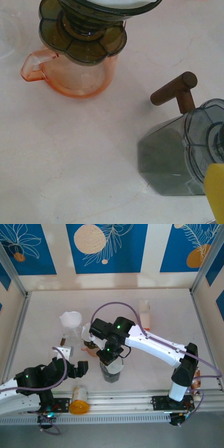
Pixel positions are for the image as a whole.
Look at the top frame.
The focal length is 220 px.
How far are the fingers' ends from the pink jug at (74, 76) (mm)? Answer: 222 mm
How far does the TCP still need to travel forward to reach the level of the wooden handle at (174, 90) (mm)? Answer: 162 mm
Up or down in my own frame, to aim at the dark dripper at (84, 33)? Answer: up
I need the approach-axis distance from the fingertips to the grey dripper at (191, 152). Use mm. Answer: 86 mm
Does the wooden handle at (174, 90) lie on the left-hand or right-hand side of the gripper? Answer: right
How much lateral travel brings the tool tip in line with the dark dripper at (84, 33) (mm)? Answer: 7 mm to the left
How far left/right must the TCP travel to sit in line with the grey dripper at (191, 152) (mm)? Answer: 89 mm to the right
